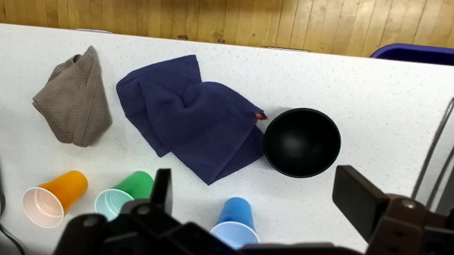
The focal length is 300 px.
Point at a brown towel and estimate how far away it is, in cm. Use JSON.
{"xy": [70, 102], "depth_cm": 58.4}
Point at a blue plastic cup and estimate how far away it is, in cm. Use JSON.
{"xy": [233, 230], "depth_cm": 52.8}
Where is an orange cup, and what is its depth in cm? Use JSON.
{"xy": [49, 198], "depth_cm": 61.5}
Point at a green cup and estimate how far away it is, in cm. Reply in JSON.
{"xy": [132, 189], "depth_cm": 59.3}
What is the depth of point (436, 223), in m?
0.113
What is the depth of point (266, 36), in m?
1.265
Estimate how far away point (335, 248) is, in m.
0.098
